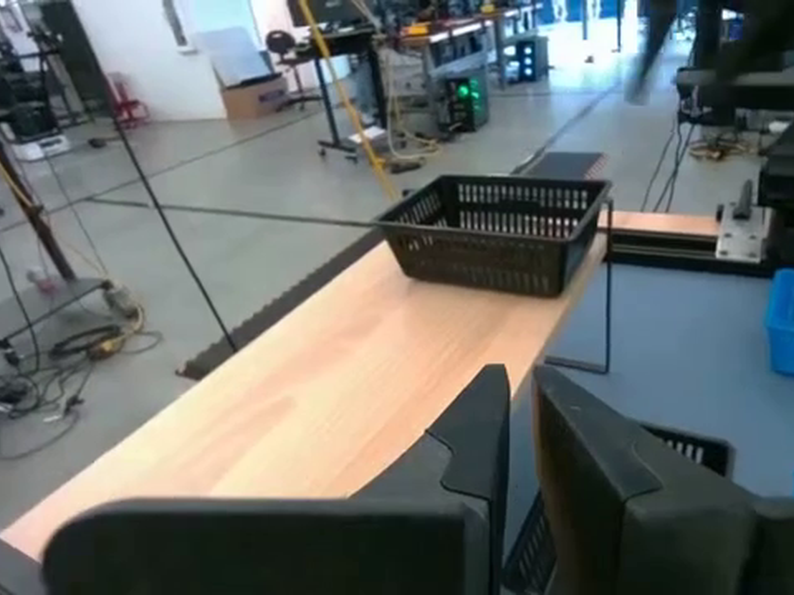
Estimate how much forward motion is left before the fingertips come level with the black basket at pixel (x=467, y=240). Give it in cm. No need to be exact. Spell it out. Twenty-seven centimetres
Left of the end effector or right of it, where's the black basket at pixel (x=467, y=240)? Left
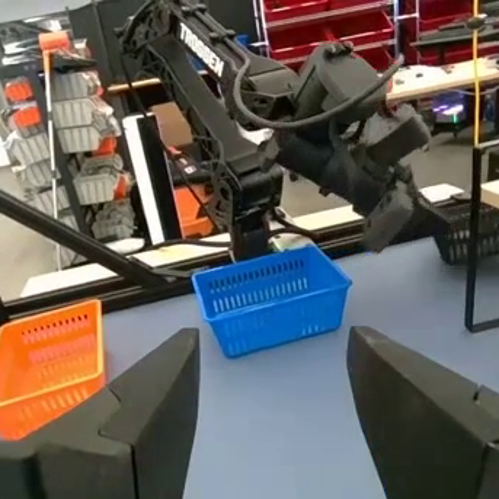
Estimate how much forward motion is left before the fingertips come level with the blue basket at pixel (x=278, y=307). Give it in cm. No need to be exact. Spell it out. Thirty-two centimetres
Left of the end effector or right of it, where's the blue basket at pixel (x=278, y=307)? Right
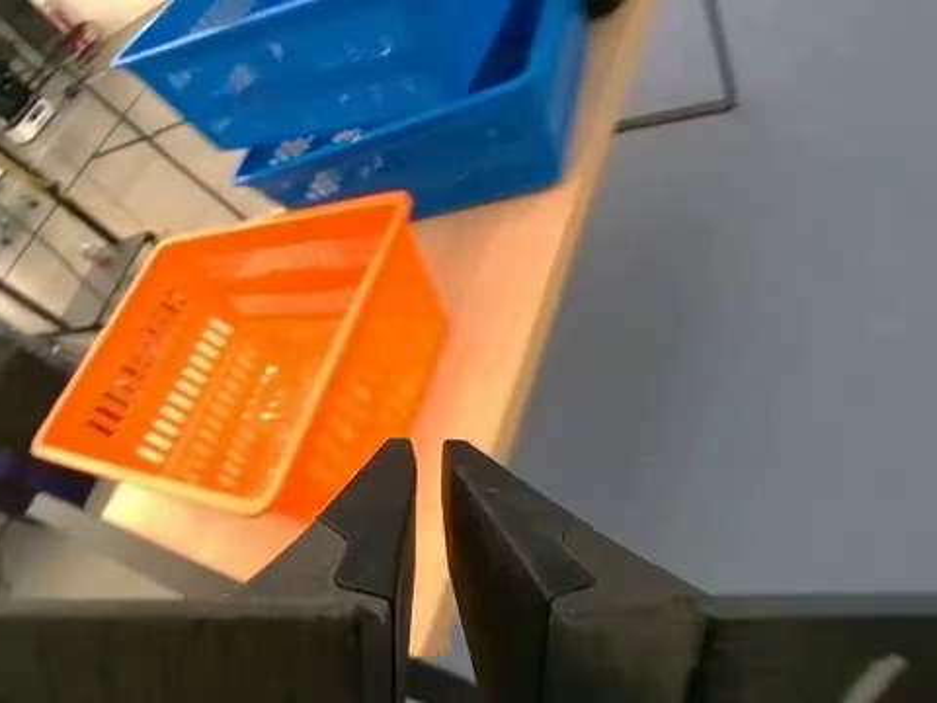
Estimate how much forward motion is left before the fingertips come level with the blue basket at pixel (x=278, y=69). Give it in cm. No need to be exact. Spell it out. Seventeen centimetres
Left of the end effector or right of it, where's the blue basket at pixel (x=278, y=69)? Left
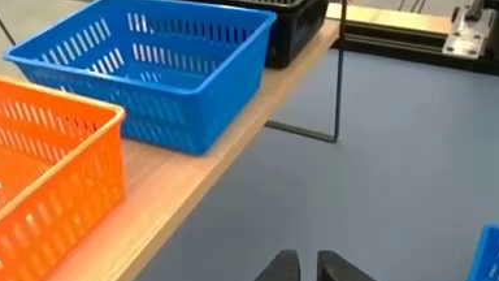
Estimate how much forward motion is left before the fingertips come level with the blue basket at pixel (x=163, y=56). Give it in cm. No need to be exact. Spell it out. Twenty-seven centimetres
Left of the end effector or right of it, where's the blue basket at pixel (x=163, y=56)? Left
